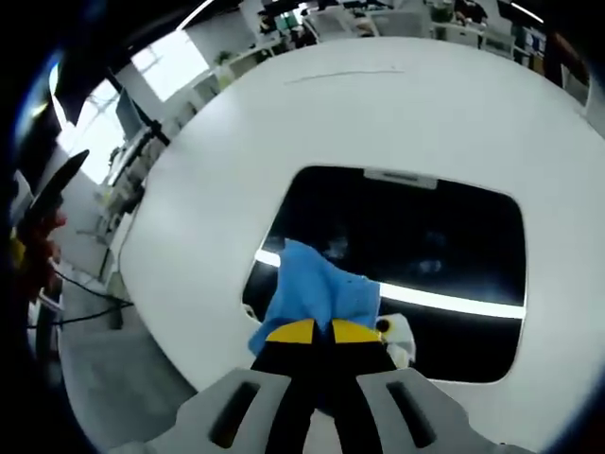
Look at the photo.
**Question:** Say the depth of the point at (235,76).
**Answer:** 262.1 cm.

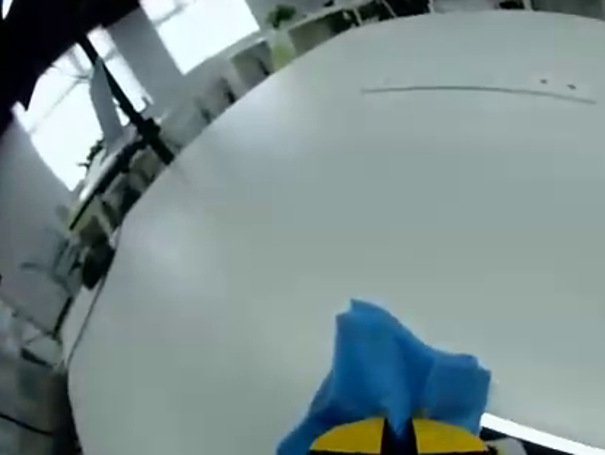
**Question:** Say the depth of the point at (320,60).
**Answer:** 67.7 cm.

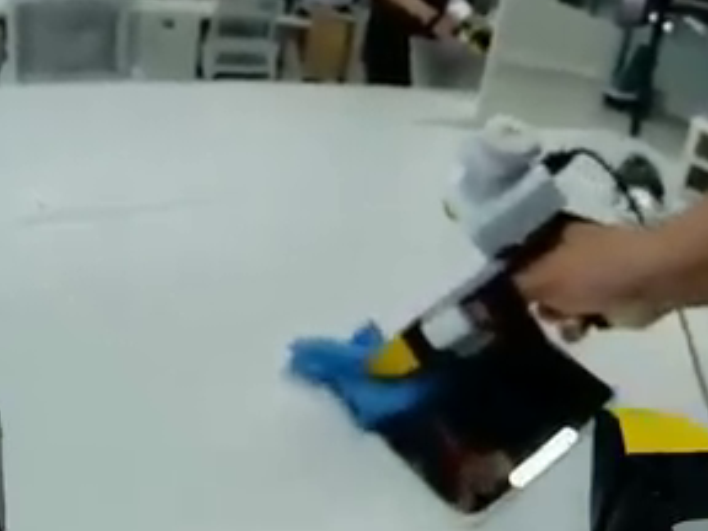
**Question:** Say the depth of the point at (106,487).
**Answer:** 26.7 cm.

